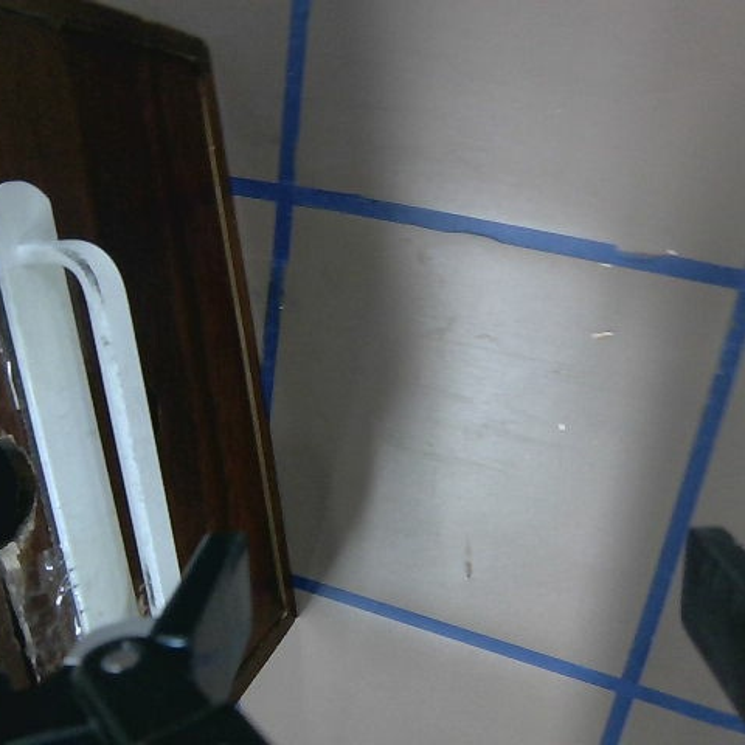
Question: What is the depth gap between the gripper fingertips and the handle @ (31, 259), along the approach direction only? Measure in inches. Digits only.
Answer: 3.7

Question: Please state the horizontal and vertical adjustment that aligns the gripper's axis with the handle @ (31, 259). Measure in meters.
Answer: 0.141 left / 0.057 up

